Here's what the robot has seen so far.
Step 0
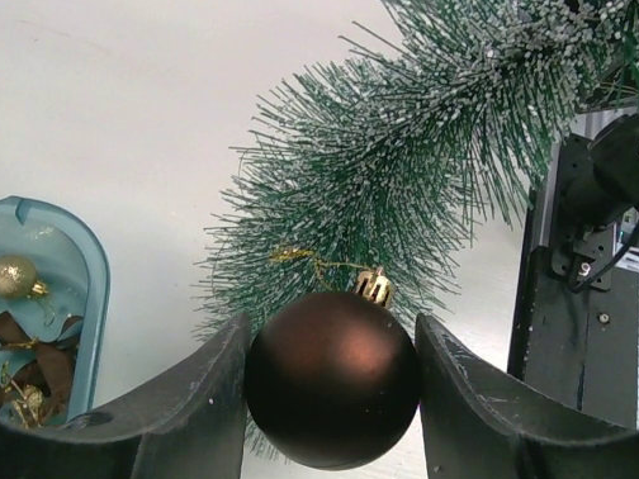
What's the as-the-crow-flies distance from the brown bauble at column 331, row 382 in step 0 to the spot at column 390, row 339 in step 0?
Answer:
Approximately 20 millimetres
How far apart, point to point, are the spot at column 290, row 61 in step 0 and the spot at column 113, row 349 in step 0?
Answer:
Approximately 382 millimetres
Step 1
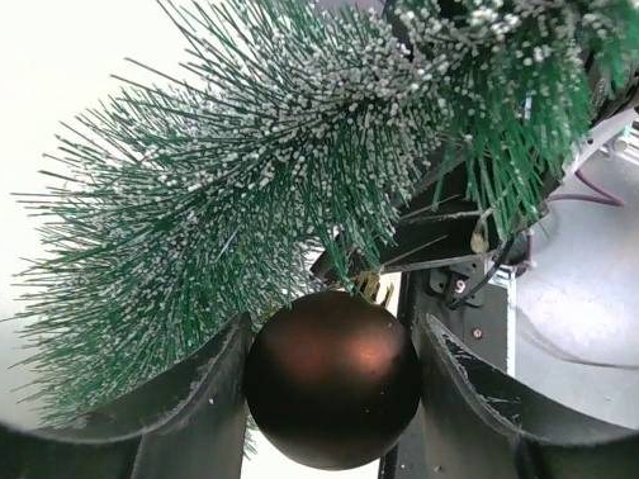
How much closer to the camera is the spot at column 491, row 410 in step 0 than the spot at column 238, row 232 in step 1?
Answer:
80 millimetres
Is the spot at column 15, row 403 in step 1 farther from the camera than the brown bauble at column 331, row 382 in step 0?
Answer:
Yes
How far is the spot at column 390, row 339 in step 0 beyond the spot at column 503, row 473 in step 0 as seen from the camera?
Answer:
Approximately 66 millimetres
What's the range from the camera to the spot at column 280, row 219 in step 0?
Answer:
Approximately 204 millimetres
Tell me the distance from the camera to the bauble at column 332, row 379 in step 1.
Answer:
Approximately 117 millimetres
